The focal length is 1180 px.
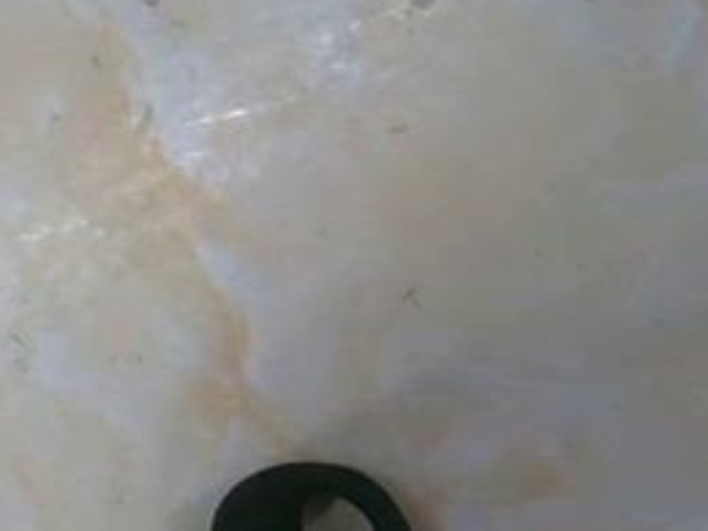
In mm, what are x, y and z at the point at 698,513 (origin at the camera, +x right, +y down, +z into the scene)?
(43, 31, 147)

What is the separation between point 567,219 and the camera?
5.67 inches

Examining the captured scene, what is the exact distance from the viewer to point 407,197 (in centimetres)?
14.7

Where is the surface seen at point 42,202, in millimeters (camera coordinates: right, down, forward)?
(-41, -8, 155)

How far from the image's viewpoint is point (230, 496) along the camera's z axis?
0.156m

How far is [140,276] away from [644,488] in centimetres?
7.0

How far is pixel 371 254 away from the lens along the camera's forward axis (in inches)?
5.86

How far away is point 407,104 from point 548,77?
17 millimetres

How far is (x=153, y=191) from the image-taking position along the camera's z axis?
152 millimetres

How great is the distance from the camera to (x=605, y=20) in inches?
5.52

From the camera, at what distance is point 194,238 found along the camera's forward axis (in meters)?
0.152

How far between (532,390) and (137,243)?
0.177ft

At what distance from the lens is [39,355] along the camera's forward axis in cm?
15.9

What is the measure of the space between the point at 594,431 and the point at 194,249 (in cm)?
5.6

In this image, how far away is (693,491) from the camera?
14.6 cm

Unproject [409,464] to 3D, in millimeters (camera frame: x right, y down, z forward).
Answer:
(7, 26, 152)
